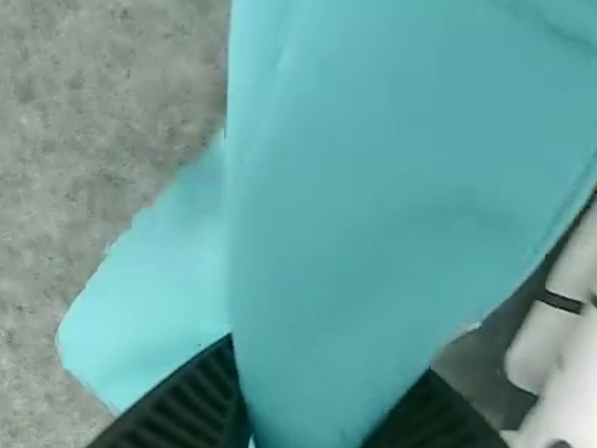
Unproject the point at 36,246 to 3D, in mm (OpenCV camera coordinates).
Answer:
(-99, 9, 256)

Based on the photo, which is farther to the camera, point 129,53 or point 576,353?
point 129,53

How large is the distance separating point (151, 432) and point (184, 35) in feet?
0.579

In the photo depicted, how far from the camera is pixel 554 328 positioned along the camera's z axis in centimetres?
21.5

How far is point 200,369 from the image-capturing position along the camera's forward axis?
0.375 ft

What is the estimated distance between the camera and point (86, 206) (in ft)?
0.828

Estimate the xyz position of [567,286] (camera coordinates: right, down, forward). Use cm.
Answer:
(8.9, 2.1, 20.8)

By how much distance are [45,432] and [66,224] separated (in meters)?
0.086

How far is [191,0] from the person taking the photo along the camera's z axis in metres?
0.240

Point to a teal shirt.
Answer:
(425, 174)

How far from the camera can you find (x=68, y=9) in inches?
9.66

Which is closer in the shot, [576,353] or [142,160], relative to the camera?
[576,353]

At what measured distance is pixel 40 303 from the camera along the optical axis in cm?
25.9

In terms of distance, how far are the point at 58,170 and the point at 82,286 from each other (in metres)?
0.045

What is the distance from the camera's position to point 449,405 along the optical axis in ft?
0.338

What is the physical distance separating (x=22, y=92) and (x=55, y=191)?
0.038 meters

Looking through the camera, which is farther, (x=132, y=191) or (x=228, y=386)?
(x=132, y=191)

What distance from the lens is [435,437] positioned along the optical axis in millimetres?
96
